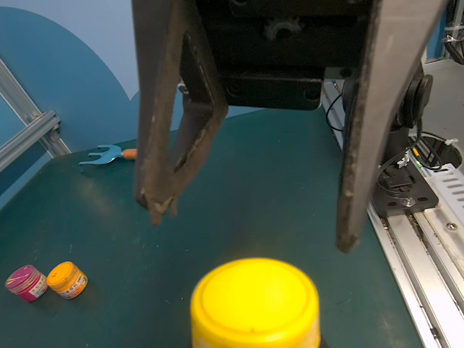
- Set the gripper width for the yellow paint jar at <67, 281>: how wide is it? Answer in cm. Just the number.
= 4
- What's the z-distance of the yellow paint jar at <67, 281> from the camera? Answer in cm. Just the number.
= 32
